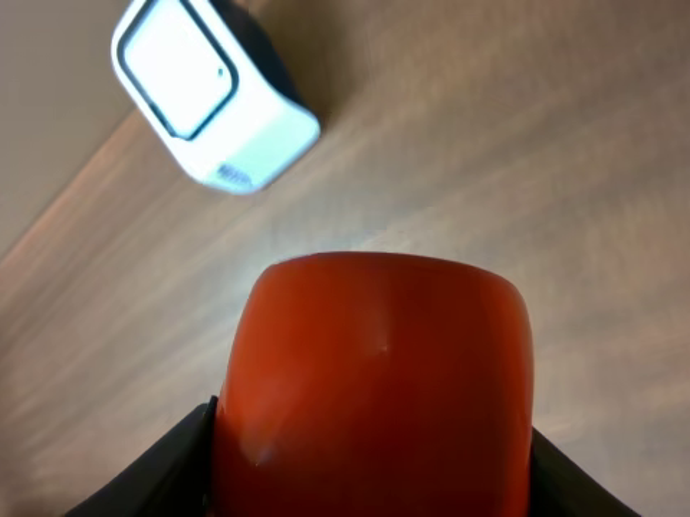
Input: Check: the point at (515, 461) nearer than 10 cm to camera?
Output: yes
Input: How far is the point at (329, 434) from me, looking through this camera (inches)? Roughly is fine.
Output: about 3 in
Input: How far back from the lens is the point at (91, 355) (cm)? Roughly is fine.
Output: about 51 cm
